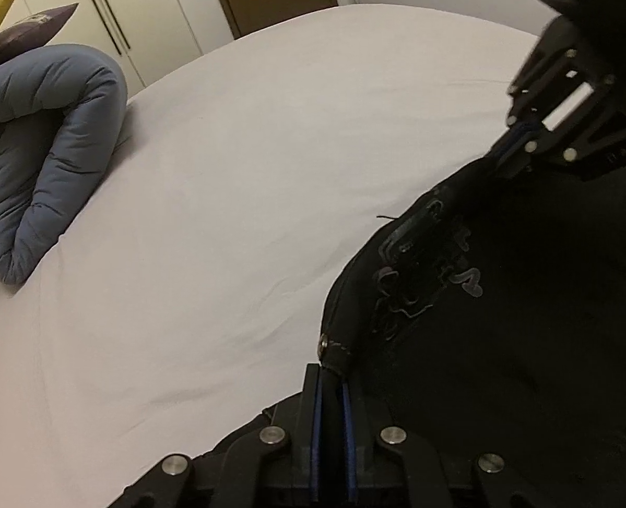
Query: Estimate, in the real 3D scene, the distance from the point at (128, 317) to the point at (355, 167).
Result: 24.4 cm
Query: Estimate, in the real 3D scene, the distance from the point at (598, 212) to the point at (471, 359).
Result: 16.6 cm
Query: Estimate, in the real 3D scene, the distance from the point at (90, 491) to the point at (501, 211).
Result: 38.0 cm
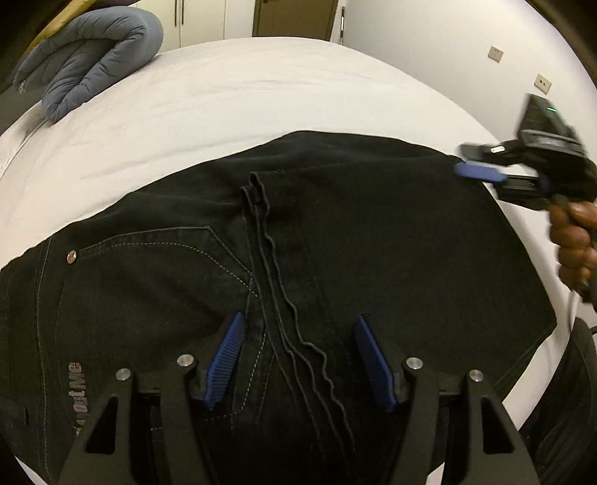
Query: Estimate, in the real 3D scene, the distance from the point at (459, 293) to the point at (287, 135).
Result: 18.8 cm
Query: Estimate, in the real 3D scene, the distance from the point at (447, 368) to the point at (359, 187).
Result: 12.9 cm
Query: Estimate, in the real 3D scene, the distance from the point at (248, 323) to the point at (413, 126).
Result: 33.3 cm
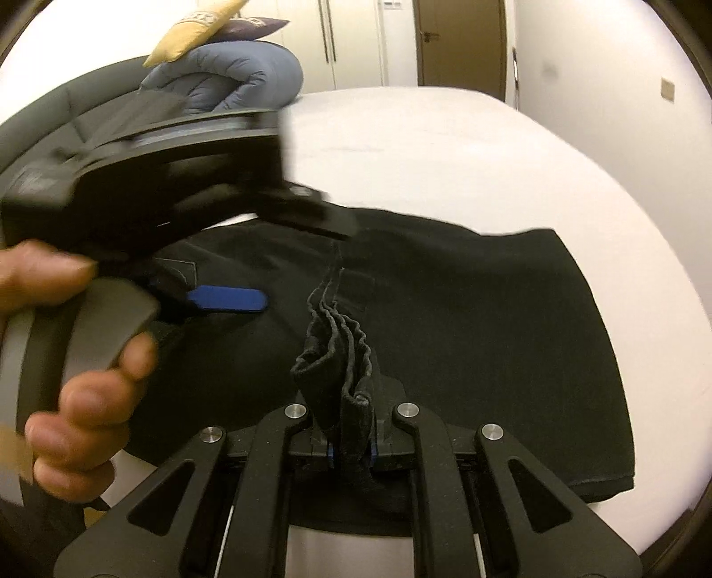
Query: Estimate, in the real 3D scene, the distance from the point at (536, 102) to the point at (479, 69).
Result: 63.6 cm
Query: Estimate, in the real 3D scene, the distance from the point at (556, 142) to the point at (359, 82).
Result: 207.7 cm
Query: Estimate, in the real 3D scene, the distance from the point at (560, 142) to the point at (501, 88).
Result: 238.8 cm
